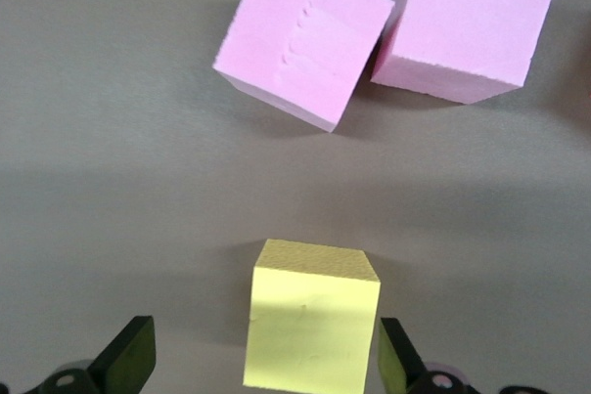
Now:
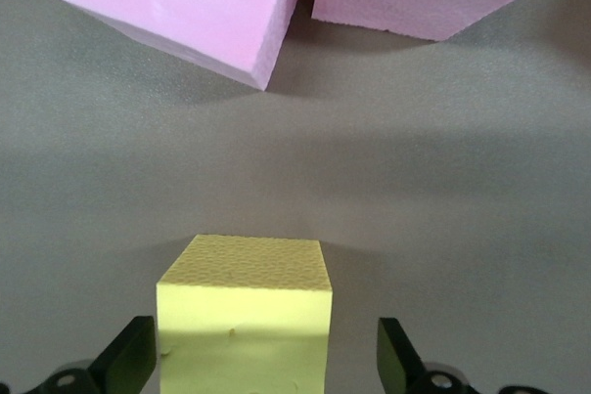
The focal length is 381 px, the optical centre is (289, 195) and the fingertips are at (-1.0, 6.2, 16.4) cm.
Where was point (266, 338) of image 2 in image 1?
[328, 314]
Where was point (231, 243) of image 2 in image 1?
[296, 247]
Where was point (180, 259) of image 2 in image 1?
[263, 253]
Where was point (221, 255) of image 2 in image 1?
[292, 254]
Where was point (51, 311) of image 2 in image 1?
[145, 290]
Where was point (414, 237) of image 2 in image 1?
[439, 253]
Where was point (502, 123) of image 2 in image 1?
[513, 169]
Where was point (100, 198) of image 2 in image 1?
[195, 205]
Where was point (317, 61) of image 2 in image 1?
[372, 112]
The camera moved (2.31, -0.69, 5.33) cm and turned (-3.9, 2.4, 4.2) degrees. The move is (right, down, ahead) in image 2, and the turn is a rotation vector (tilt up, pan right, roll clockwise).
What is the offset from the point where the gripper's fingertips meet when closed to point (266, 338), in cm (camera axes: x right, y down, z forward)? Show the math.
Same point in image 1: (328, 314)
Lens distortion: small
Without the rotation = (328, 314) rotated by (3.9, -2.4, -4.2) degrees = (319, 283)
Disparity in y = 283 - 338 = -55 px
Pixels from centre = 283 - 195 = 88 px
Depth = (focal length × move down - pixels from centre × move ahead) / disparity = (381 × (-0.69) - 88 × 5.33) / (-55) = (-262.89 - 469.04) / (-55) = -731.93 / (-55) = 13.3 cm
Right of the camera = (x - centre x) × depth / focal length = (266 - 289) × 13.3 / 381 = -0.8 cm
Down from the camera = (y - centre y) × depth / focal length = (338 - 195) × 13.3 / 381 = 5.0 cm
Offset = (right, down, depth) - fingertips = (-0.8, 5.0, 13.3) - (-1.0, 6.2, 16.4) = (0.2, -1.2, -3.1) cm
Would closing now pinch that exact spot? maybe
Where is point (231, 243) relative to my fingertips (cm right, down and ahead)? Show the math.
Same point in image 1: (296, 247)
Lens distortion: small
Without the rotation = (296, 247) rotated by (3.9, -2.4, -4.2) degrees = (283, 221)
Disparity in x = 283 - 231 = 52 px
Pixels from centre = 283 - 289 = -6 px
Depth = (focal length × move right - pixels from centre × move ahead) / disparity = (381 × 2.31 - (-6) × 5.33) / 52 = (880.11 - (-31.98)) / 52 = 912.09 / 52 = 17.5 cm
Right of the camera = (x - centre x) × depth / focal length = (231 - 289) × 17.5 / 381 = -2.7 cm
Down from the camera = (y - centre y) × depth / focal length = (243 - 195) × 17.5 / 381 = 2.2 cm
Offset = (right, down, depth) - fingertips = (-2.7, 2.2, 17.5) - (-1.0, 6.2, 16.4) = (-1.7, -4.0, 1.1) cm
Would closing now pinch that exact spot? no
